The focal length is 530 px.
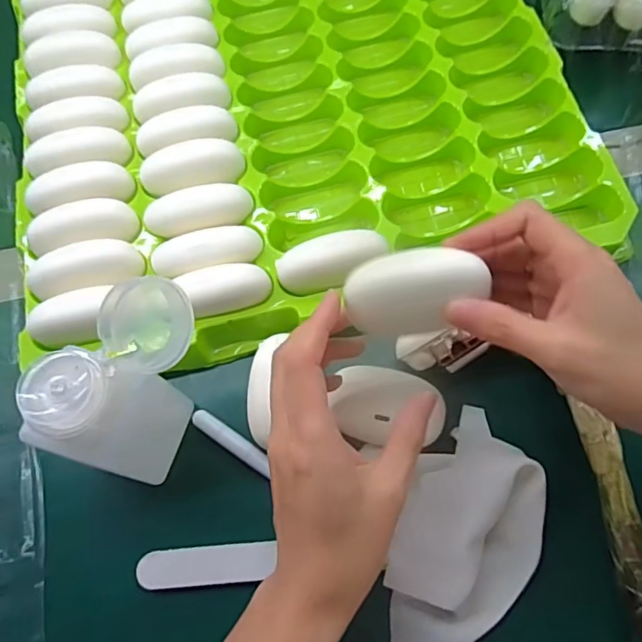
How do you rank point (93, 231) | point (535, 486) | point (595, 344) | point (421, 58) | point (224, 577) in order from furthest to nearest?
point (421, 58)
point (93, 231)
point (224, 577)
point (535, 486)
point (595, 344)

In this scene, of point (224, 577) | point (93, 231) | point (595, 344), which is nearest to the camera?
point (595, 344)

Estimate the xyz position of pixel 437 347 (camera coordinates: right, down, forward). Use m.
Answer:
(0.070, 0.016, 0.319)

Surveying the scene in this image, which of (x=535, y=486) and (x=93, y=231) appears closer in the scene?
(x=535, y=486)

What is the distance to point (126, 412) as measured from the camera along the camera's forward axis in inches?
9.83

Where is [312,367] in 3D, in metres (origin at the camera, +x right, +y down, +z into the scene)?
(-0.004, 0.020, 0.233)

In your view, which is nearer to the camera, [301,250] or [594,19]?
[301,250]

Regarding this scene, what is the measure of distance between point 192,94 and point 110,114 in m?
0.058

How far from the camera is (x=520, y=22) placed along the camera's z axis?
1.292ft

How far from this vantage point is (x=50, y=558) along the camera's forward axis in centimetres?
29.8

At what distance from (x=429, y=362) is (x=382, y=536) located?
0.384 ft

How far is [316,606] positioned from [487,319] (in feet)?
0.467

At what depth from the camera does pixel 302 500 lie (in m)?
0.226

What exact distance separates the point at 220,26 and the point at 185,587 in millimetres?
399

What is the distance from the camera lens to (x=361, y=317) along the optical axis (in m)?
0.257

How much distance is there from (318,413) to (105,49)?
335 millimetres

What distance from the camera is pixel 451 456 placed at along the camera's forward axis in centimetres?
30.8

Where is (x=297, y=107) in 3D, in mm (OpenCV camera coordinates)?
(-18, -165, 411)

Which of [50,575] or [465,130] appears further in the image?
[465,130]

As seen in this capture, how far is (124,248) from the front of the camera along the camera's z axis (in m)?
0.337

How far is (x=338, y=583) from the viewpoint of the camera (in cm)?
22.4

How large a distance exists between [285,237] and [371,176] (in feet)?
0.236

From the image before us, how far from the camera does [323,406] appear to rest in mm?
232
